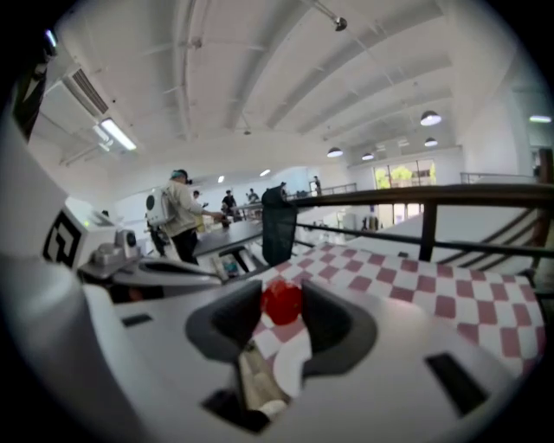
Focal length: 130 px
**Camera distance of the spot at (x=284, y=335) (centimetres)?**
Somewhere near 27 centimetres.

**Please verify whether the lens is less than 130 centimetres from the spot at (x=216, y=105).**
no

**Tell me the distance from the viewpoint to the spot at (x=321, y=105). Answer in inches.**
134 inches.

